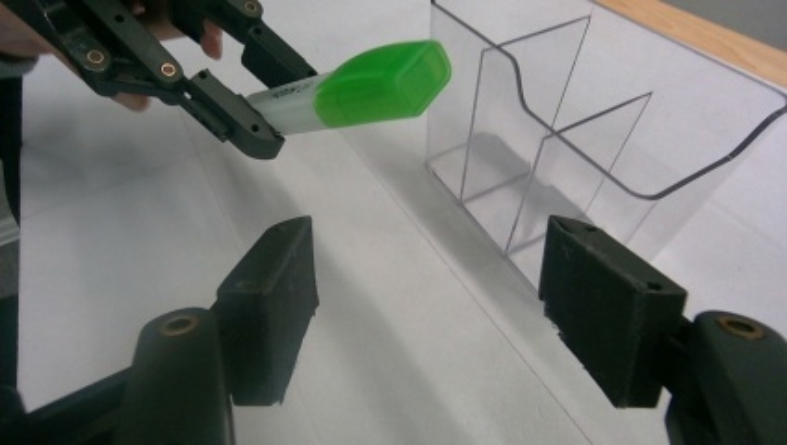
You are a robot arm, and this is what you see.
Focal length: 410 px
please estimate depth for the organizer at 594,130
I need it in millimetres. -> 163
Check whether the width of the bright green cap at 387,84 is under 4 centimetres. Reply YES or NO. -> YES
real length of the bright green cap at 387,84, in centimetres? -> 4.3
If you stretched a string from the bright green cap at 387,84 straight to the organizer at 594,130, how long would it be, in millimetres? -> 99
